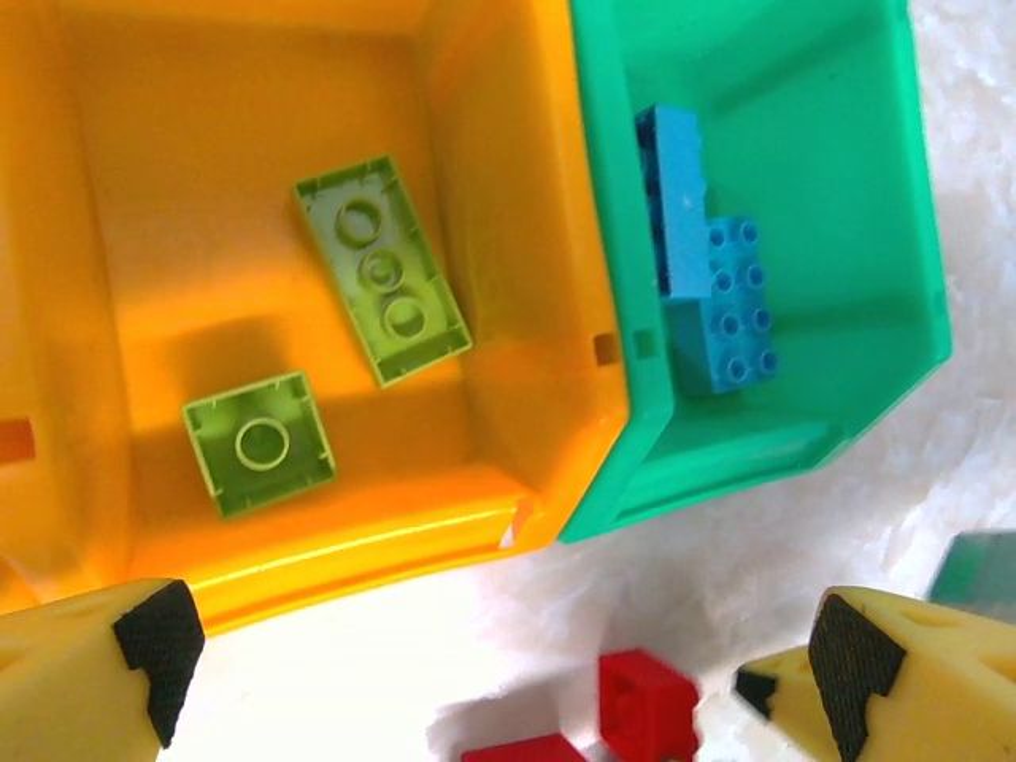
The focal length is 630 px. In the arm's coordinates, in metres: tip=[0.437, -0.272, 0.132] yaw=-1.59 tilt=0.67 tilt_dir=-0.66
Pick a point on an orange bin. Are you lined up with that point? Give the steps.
Orange bin: at (164, 281)
Spot straight below the gripper: (381, 538)
Gap right in the image ≈ -0.053 m
Gap up in the image ≈ 0.068 m
Image right, in the arm's axes = (cos(yaw), sin(yaw)) = (cos(-1.59), sin(-1.59)) = (-0.019, -1.000)
Image up, in the arm's axes = (-sin(yaw), cos(yaw)) = (1.000, -0.019)
Move = gap right × image right + gap up × image up = -0.053 × (-0.019, -1.000) + 0.068 × (1.000, -0.019) = (0.069, 0.052) m
Target = tip + move = (0.437, -0.272) + (0.069, 0.052) = (0.506, -0.220) m
Distance to move = √(0.069² + 0.052²) = 0.086 m
Lined up (within 0.02 m)? 0.086 ≥ 0.02, so no
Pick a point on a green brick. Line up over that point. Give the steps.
Green brick: at (259, 440)
Spot straight below the gripper: (381, 538)
Gap right in the image ≈ -0.028 m
Gap up in the image ≈ 0.024 m
Image right, in the arm's axes = (cos(yaw), sin(yaw)) = (cos(-1.59), sin(-1.59)) = (-0.019, -1.000)
Image up, in the arm's axes = (-sin(yaw), cos(yaw)) = (1.000, -0.019)
Move = gap right × image right + gap up × image up = -0.028 × (-0.019, -1.000) + 0.024 × (1.000, -0.019) = (0.025, 0.028) m
Target = tip + move = (0.437, -0.272) + (0.025, 0.028) = (0.462, -0.244) m
Distance to move = √(0.025² + 0.028²) = 0.038 m
Lined up to begin with (within 0.02 m)? 0.038 ≥ 0.02, so no
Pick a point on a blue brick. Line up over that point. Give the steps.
Blue brick: at (669, 130)
Spot straight below the gripper: (381, 538)
Gap right in the image ≈ 0.095 m
Gap up in the image ≈ 0.128 m
Image right, in the arm's axes = (cos(yaw), sin(yaw)) = (cos(-1.59), sin(-1.59)) = (-0.019, -1.000)
Image up, in the arm's axes = (-sin(yaw), cos(yaw)) = (1.000, -0.019)
Move = gap right × image right + gap up × image up = 0.095 × (-0.019, -1.000) + 0.128 × (1.000, -0.019) = (0.126, -0.097) m
Target = tip + move = (0.437, -0.272) + (0.126, -0.097) = (0.563, -0.369) m
Distance to move = √(0.126² + (-0.097)²) = 0.159 m
Lined up to begin with (within 0.02 m)? 0.159 ≥ 0.02, so no
